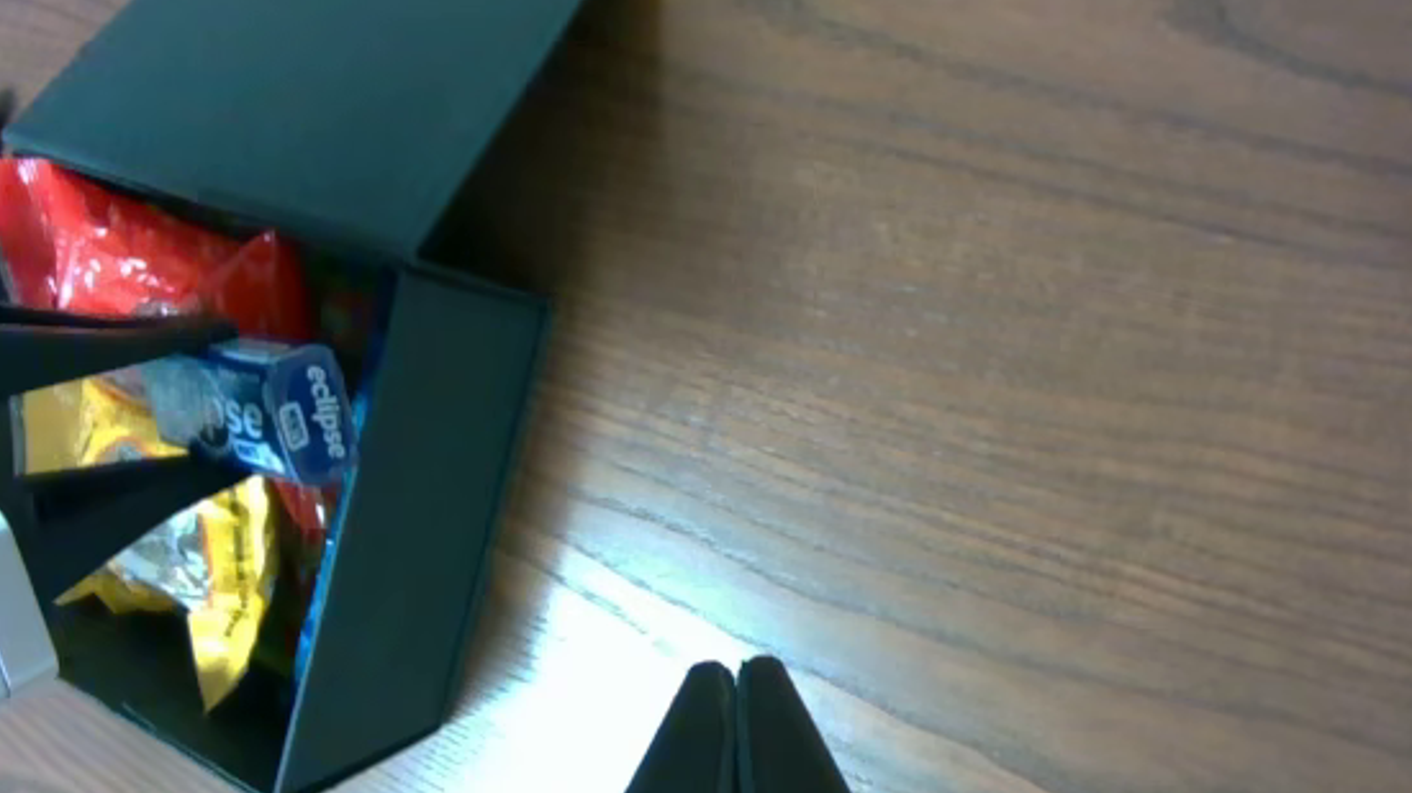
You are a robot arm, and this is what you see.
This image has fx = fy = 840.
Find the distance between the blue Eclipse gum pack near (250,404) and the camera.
The depth is 24.0 cm.
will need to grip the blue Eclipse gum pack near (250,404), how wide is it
It's about 3.7 cm across.
